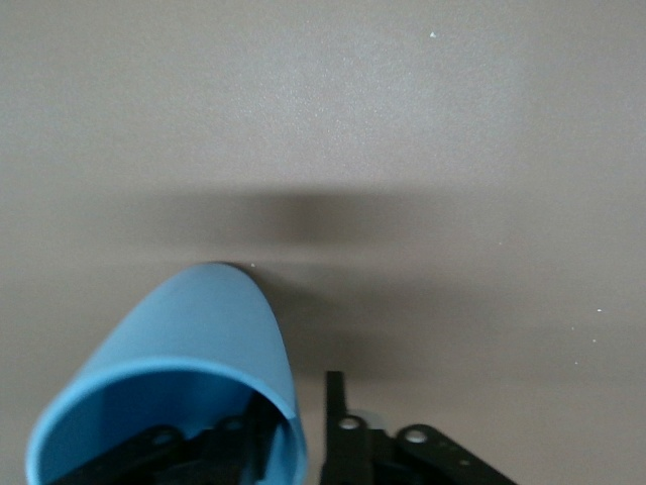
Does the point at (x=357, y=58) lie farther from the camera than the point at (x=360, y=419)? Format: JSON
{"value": true}
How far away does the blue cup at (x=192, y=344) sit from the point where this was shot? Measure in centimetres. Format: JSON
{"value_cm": 11}
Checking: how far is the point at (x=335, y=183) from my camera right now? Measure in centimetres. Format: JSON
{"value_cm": 20}
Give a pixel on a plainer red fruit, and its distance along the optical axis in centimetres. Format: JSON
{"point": null, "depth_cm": null}
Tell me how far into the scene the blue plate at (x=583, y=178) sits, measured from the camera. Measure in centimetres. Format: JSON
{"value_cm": null}
